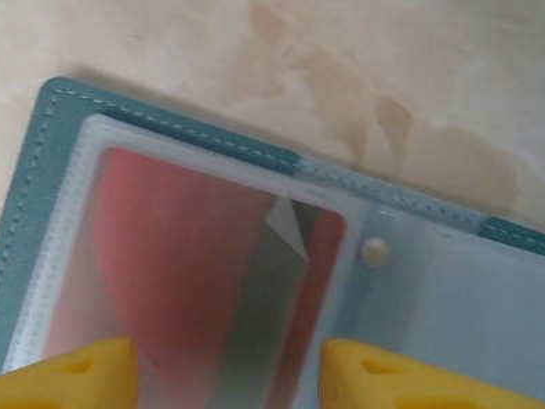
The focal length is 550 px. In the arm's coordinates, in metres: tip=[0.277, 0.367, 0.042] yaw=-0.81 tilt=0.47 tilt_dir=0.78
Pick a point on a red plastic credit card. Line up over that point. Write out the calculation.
Red plastic credit card: at (185, 279)
Going straight down, the gripper lands at: (230, 330)
Offset right in the picture: about -0.009 m
Offset up in the picture: about 0.011 m
Picture right, in the arm's axes = (cos(yaw), sin(yaw)) = (cos(-0.81), sin(-0.81)) = (0.689, -0.724)
Picture up, in the arm's axes = (-sin(yaw), cos(yaw)) = (0.724, 0.689)
Move = offset right * picture right + offset up * picture up = -0.009 * (0.689, -0.724) + 0.011 * (0.724, 0.689) = (0.002, 0.014) m
New position = tip + move = (0.277, 0.367) + (0.002, 0.014) = (0.279, 0.381) m
Distance to move = sqrt(0.002^2 + 0.014^2) = 0.014 m
Lined up to begin with (within 0.02 m)? 0.014 < 0.02, so yes
